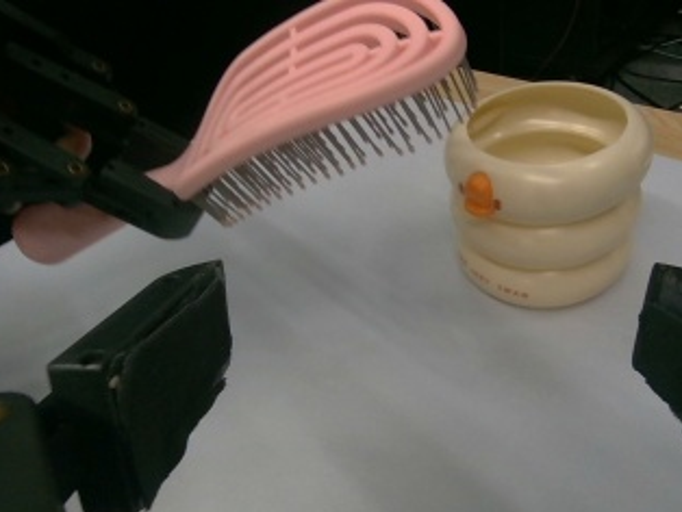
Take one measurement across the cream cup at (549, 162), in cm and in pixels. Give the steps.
True span ≈ 12.6 cm
Edges: (549, 83), (549, 306)
Apparent span = 306 - 83 = 223 px
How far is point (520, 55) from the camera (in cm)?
141.0
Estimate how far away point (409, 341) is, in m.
0.281
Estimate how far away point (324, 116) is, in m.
0.133
